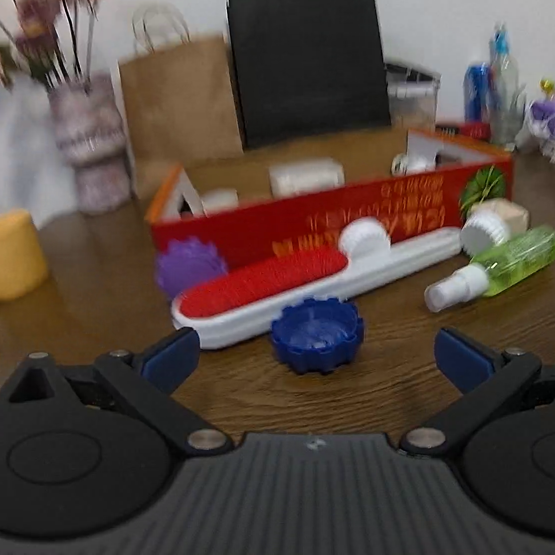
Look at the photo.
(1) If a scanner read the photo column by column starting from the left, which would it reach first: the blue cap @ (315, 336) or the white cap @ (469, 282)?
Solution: the blue cap
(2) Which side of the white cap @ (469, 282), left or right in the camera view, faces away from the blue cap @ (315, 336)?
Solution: right
